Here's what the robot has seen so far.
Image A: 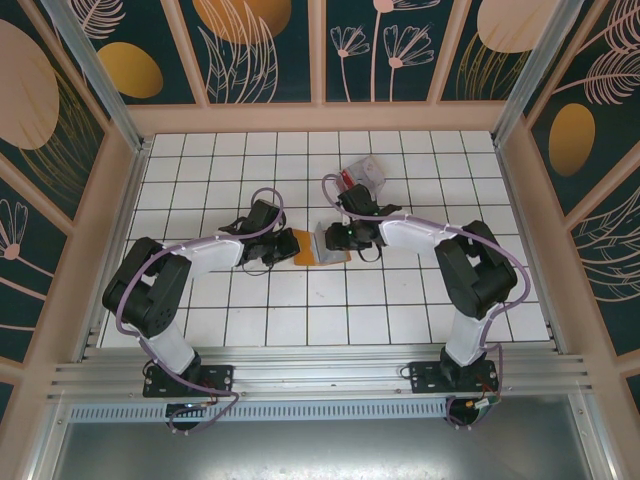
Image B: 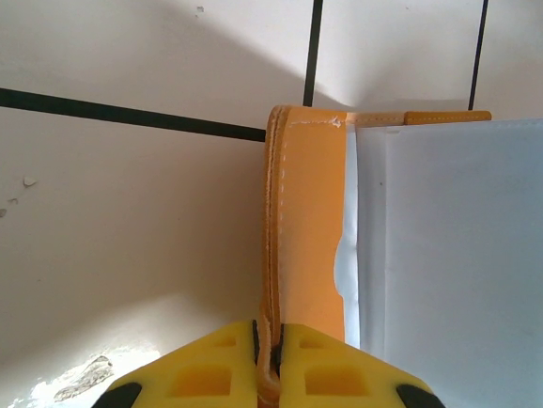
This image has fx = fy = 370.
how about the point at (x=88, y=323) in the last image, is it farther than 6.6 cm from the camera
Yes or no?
Yes
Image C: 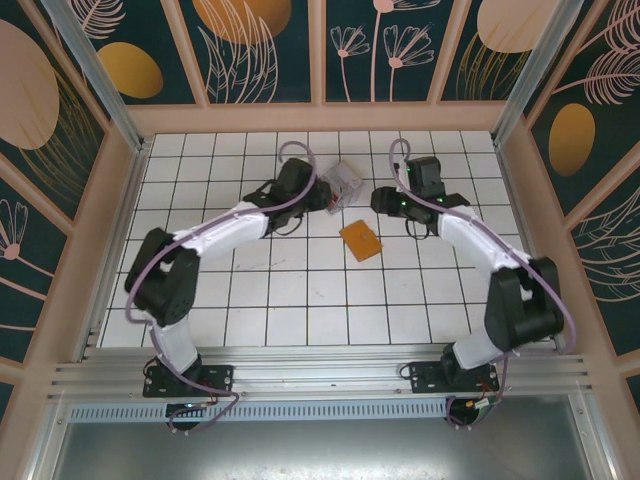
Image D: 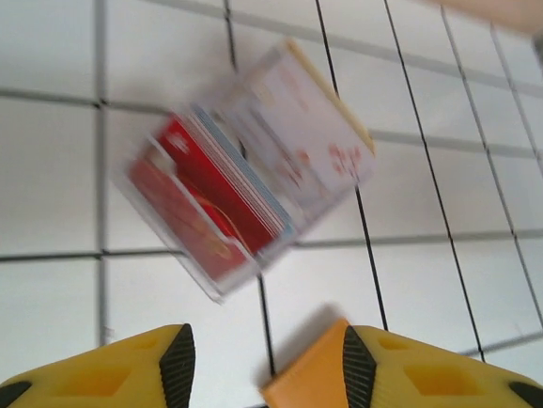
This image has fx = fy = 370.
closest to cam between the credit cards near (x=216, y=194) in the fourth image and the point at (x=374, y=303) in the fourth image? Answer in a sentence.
The credit cards near (x=216, y=194) in the fourth image is nearer the lens.
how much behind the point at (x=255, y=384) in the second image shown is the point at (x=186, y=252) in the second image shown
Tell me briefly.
Just about 4.6 cm.
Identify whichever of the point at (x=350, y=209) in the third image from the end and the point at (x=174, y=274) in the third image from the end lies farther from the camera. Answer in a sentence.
It's the point at (x=350, y=209) in the third image from the end.
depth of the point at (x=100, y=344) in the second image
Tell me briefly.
Close to 9.9 cm.
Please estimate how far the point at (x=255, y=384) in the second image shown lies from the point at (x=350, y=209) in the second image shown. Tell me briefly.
Close to 8.5 cm.
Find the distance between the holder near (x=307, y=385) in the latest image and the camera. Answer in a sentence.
The camera is 22.9 cm from the holder near (x=307, y=385) in the latest image.
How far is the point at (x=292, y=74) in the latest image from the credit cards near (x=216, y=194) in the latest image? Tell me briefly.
About 8.7 cm, straight-line.
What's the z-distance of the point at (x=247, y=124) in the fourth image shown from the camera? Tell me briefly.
Estimated at 24.3 cm.
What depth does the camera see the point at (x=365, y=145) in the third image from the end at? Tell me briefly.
Close to 13.8 cm.
